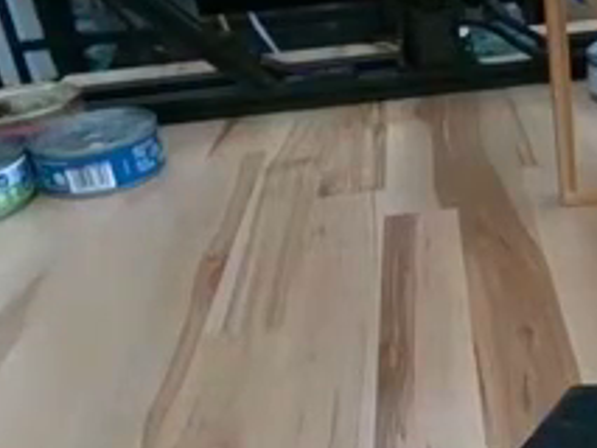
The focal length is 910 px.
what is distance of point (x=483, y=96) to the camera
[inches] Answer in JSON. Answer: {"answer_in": 29}
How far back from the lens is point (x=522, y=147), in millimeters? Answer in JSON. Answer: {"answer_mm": 619}
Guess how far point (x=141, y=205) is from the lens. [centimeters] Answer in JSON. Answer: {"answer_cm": 64}
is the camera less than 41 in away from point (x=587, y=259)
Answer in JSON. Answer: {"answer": true}
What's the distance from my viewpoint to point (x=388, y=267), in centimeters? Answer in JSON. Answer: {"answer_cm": 50}
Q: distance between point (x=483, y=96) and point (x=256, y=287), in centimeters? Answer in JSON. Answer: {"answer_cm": 31}
